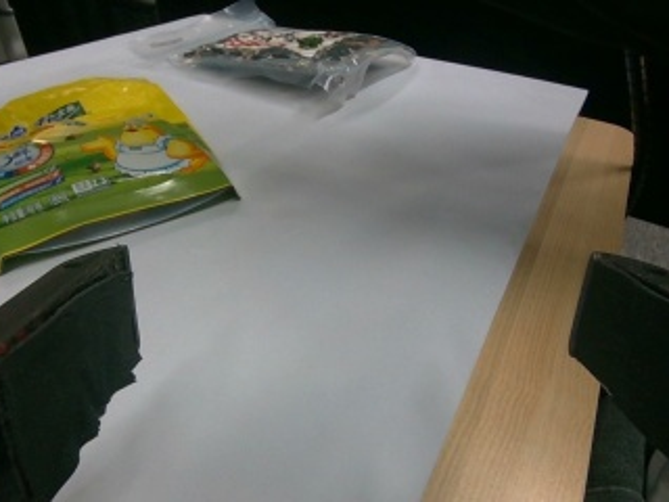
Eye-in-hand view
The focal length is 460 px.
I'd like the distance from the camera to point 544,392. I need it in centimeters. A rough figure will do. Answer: Approx. 21 cm.
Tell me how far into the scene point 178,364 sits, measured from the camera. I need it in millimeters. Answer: Approx. 179 mm.
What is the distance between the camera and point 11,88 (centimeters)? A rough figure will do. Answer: Approx. 39 cm.
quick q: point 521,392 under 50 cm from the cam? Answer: Yes.
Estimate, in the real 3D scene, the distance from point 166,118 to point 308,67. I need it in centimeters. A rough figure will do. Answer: Approx. 13 cm.
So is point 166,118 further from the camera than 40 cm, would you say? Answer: No.
